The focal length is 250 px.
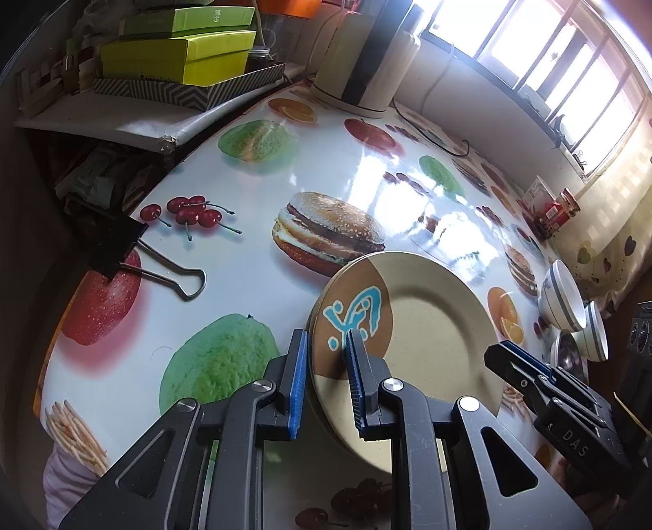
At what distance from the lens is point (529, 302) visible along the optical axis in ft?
0.87

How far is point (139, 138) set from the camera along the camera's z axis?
0.652 feet

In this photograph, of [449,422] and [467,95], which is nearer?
[449,422]

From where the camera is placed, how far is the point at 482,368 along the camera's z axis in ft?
0.46

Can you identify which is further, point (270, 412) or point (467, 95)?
point (467, 95)

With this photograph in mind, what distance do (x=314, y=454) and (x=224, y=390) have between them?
0.210 feet

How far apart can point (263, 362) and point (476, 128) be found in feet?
2.39

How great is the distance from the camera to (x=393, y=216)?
9.43 inches

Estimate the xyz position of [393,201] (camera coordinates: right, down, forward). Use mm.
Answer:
(73, -77, 253)

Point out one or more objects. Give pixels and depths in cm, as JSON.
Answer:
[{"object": "top plate", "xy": [431, 325], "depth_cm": 15.3}, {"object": "black binder clip", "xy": [122, 248], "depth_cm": 13.6}]

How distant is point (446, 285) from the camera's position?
0.16m

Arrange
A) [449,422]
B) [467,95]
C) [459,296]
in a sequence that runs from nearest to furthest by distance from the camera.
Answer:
1. [449,422]
2. [459,296]
3. [467,95]

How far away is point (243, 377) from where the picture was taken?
0.425 ft

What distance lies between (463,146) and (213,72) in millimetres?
580

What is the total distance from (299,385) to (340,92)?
0.41 meters

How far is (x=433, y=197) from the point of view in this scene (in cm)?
29.0

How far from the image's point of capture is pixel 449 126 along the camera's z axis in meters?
0.52

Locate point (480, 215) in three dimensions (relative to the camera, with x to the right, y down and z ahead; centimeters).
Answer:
(23.8, -8.9, 32.2)
